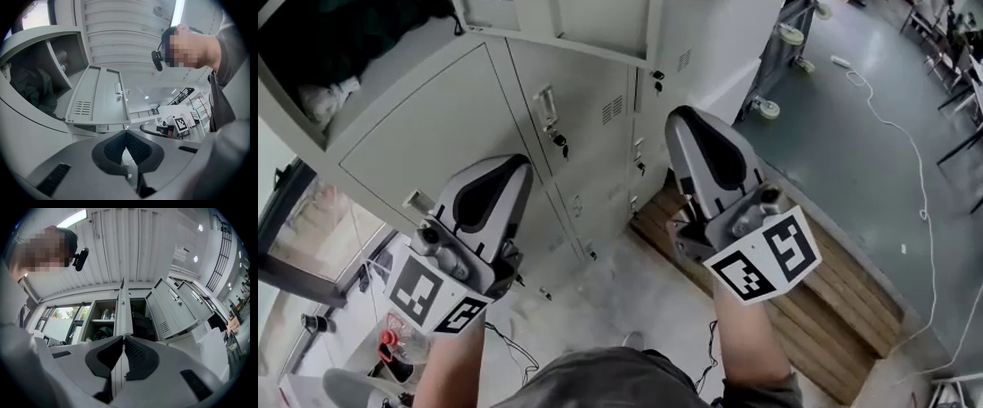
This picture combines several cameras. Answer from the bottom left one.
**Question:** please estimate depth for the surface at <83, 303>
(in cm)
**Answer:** about 163.9 centimetres

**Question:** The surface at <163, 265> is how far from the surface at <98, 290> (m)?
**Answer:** about 1.797 metres

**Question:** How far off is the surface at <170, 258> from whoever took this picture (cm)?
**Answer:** about 88.2 centimetres

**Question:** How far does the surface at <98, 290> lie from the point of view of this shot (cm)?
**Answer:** about 153.5 centimetres

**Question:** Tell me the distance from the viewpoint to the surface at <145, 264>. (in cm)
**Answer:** about 124.2 centimetres

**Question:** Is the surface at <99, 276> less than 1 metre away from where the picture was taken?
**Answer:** no

